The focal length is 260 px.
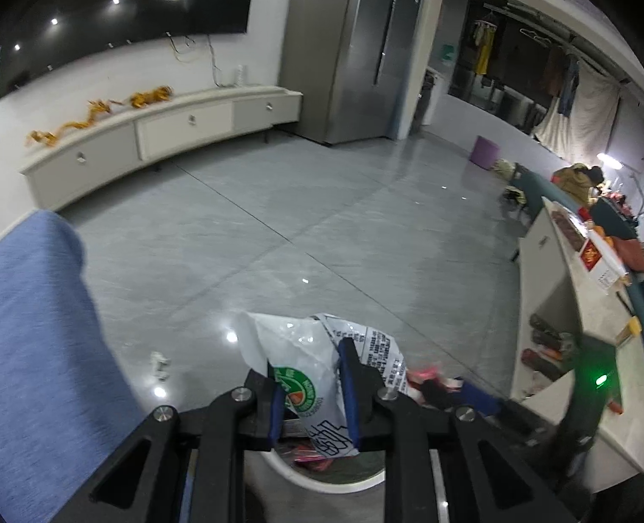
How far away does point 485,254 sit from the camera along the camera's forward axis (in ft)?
3.904

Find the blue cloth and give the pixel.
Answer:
[34,351]

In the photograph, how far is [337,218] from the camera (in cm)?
114.2

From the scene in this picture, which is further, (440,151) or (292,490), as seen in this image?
(440,151)

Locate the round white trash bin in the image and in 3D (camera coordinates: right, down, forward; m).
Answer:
(318, 483), at (-0.002, 0.275, 0.237)

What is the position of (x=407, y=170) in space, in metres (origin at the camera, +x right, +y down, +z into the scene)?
(0.643, -0.690, 1.799)

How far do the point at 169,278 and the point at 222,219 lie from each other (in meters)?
0.357

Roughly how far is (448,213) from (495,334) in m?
0.836

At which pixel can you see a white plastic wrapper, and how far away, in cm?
(314, 373), 9.2 cm

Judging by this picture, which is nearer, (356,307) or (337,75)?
(356,307)

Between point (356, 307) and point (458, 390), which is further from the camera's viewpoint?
point (356, 307)

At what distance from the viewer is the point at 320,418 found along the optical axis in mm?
96

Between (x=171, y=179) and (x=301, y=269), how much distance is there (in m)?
0.942

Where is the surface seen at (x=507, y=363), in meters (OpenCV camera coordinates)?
(0.683, 0.357, 0.720)

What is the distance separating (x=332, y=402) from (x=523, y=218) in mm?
2497

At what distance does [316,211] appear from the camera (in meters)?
1.158

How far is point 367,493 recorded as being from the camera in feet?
1.325

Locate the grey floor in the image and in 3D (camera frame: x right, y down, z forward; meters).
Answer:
(318, 229), at (-0.014, -0.133, 1.062)

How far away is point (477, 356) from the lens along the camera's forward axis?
728mm

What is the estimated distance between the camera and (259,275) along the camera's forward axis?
83.2 centimetres

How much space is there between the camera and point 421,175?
178.7cm

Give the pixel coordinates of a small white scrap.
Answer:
[159,364]
